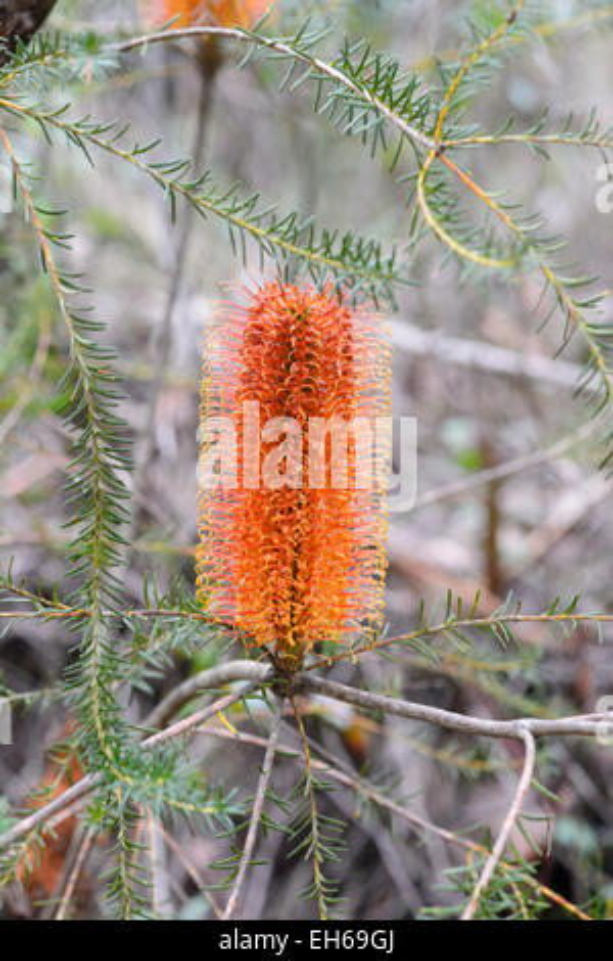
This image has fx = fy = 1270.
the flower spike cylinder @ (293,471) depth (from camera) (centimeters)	45.3
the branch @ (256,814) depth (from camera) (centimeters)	43.6
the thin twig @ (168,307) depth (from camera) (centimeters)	76.4
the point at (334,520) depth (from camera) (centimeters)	46.3
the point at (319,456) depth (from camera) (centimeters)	45.3
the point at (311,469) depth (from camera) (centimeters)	45.4
